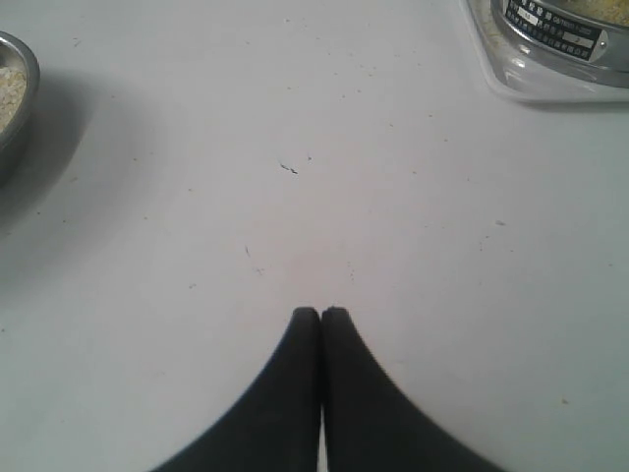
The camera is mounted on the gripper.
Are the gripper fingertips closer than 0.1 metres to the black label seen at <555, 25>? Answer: No
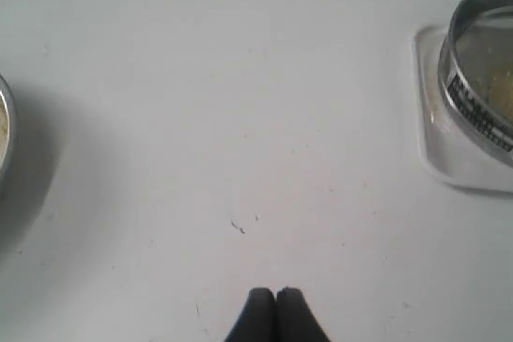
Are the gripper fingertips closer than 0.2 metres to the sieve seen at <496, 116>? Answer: No
